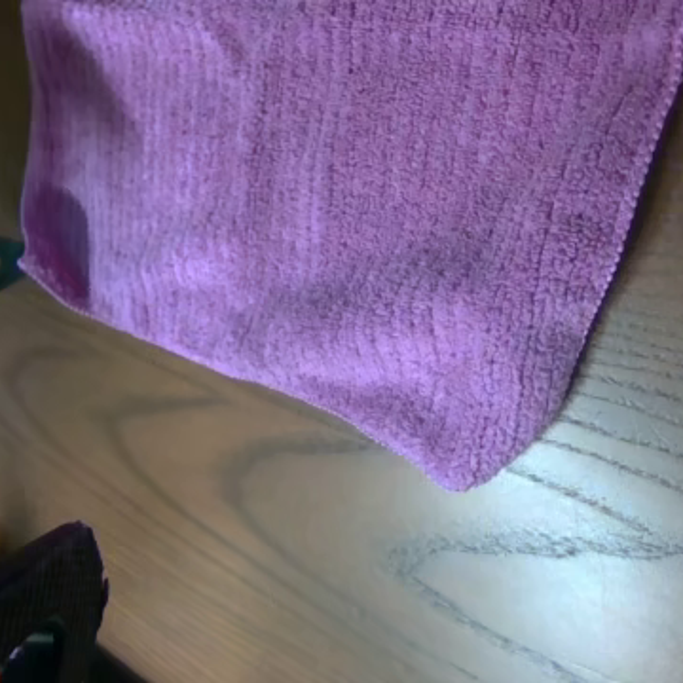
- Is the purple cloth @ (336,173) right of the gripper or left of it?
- Left for the purple cloth @ (336,173).
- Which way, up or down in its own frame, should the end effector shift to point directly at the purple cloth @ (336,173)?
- The gripper should go up.
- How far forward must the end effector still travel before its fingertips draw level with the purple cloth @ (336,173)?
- Approx. 0.15 m.
